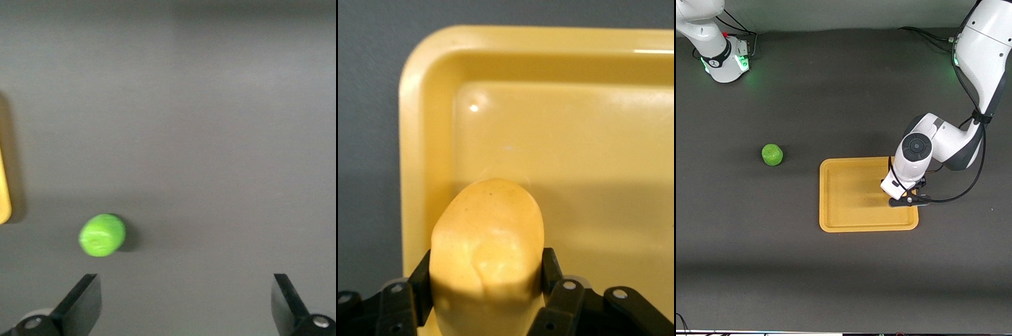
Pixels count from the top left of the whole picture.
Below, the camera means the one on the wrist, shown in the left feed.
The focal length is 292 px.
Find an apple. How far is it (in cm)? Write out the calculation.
Pixel: (102, 235)
Endpoints: (86, 252), (119, 218)
Apparent size = √((119 − 86)² + (252 − 218)²) = 47 px
Physical size ≈ 8.7 cm
Depth = focal length × physical size / apparent size = 292 × 8.7 / 47 = 54.1 cm
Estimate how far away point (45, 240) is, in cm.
60.1
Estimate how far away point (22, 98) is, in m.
0.537
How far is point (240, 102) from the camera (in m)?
0.529
